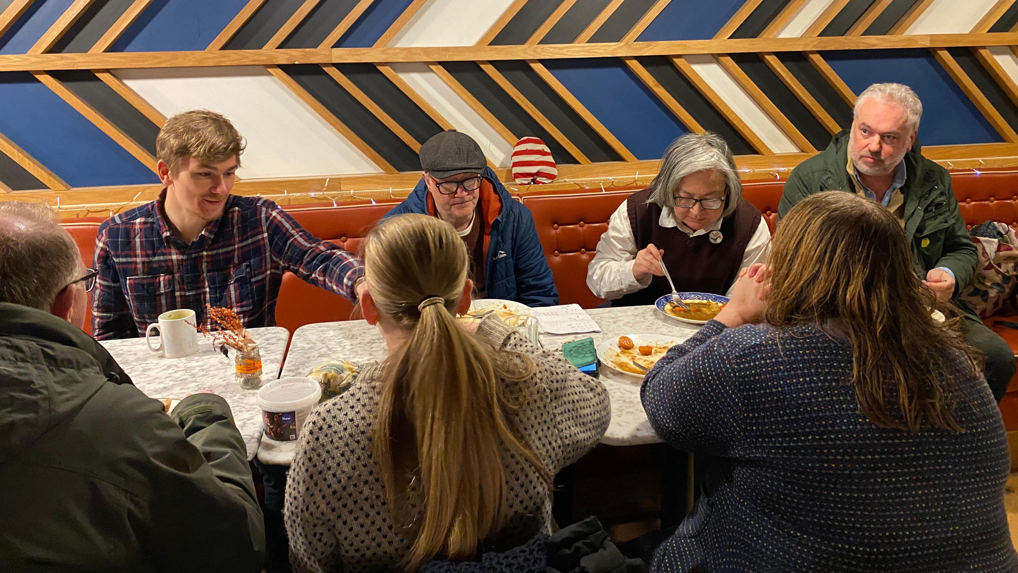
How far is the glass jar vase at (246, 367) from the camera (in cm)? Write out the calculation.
Edge pixels: (256, 346), (257, 388)
Real size ≈ 10.2 cm
Apparent size = √((257 − 256)² + (388 − 346)²) = 42 px
Focal length ≈ 680 px
Distance from the camera = focal length × real size / apparent size = 680 × 10.2 / 42 = 165.1 cm
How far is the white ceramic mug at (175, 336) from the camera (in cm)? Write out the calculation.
Edge pixels: (145, 333), (197, 333)
Real size ≈ 13.6 cm
Apparent size = 197 − 145 = 52 px
Distance from the camera = focal length × real size / apparent size = 680 × 13.6 / 52 = 177.8 cm
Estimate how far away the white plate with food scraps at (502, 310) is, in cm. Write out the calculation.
Edge pixels: (471, 301), (526, 317)
Real size ≈ 17.8 cm
Apparent size = √((526 − 471)² + (317 − 301)²) = 57 px
Distance from the camera = focal length × real size / apparent size = 680 × 17.8 / 57 = 212.4 cm
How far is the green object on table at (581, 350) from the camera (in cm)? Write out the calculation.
Edge pixels: (564, 357), (595, 349)
Real size ≈ 8.2 cm
Apparent size = √((595 − 564)² + (357 − 349)²) = 32 px
Distance from the camera = focal length × real size / apparent size = 680 × 8.2 / 32 = 174.2 cm
